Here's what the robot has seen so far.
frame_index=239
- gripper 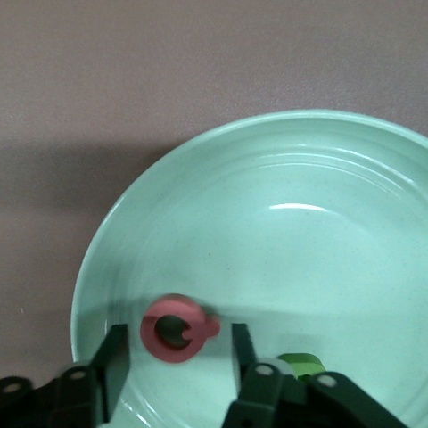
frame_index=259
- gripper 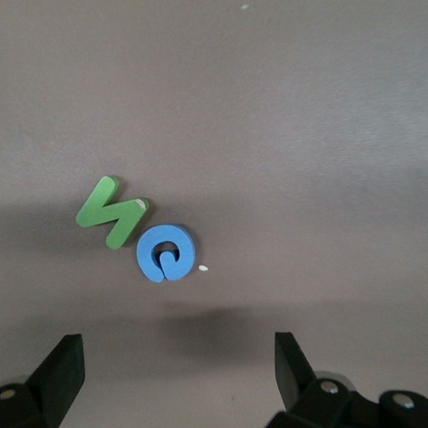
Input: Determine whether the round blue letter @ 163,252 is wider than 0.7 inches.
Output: Yes
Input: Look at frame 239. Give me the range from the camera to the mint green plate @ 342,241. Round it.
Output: About 6 inches
